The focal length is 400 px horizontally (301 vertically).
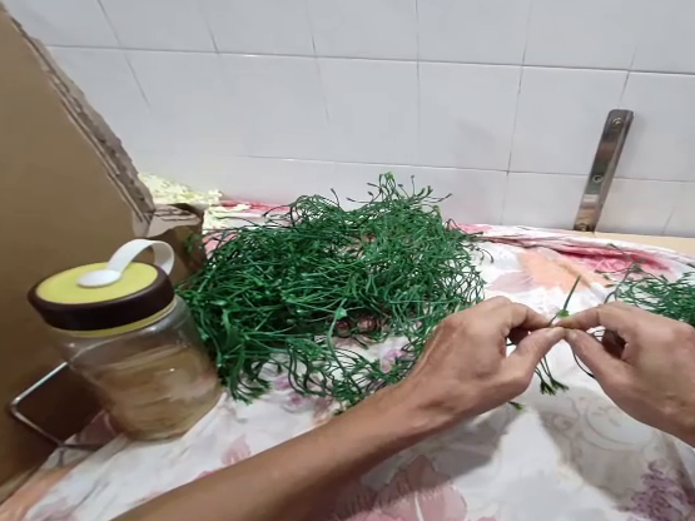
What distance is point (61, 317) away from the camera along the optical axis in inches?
11.60

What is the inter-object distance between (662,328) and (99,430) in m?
0.46

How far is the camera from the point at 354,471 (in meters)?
0.25

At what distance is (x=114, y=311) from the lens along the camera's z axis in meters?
0.30

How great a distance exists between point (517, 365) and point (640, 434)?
0.16 metres

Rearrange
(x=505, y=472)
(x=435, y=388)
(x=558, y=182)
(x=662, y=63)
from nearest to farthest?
(x=435, y=388) < (x=505, y=472) < (x=662, y=63) < (x=558, y=182)

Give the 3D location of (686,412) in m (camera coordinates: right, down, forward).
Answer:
(0.197, 0.120, 0.192)

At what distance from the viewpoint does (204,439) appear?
363 millimetres

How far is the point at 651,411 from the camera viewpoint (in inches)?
8.11

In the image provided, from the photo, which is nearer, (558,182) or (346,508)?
(346,508)

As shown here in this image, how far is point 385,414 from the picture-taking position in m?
0.26

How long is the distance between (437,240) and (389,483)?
0.33 metres

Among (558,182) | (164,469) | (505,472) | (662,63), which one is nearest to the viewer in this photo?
(505,472)

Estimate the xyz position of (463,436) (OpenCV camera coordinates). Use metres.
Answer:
(0.094, 0.190, 0.315)

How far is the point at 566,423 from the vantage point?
0.31m

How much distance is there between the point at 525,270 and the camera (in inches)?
20.71

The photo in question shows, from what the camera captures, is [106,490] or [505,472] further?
[106,490]

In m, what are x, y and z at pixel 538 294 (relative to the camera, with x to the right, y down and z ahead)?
(0.238, 0.058, 0.464)

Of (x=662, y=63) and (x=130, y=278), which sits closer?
(x=130, y=278)

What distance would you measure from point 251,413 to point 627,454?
317mm

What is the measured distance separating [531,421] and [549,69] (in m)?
0.58

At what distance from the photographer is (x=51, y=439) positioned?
39.5cm

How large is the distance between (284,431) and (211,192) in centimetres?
63.1
